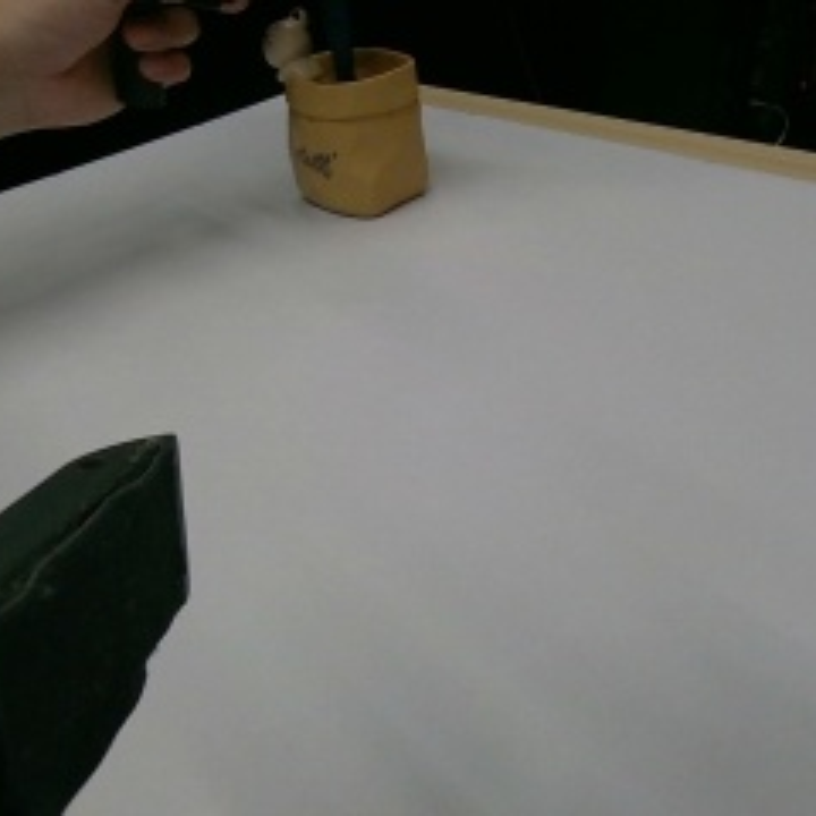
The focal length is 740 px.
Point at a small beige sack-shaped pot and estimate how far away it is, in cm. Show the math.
Location: (355, 120)
Edges: (351, 84), (364, 216)
Span in the image = √((364 - 351)² + (216 - 84)²) = 133 px
True span ≈ 7.1 cm
Depth = focal length · true span / span in the image = 740 · 7.1 / 133 = 39.5 cm
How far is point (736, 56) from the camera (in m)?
1.58
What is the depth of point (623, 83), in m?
1.61
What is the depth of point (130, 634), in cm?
7.5
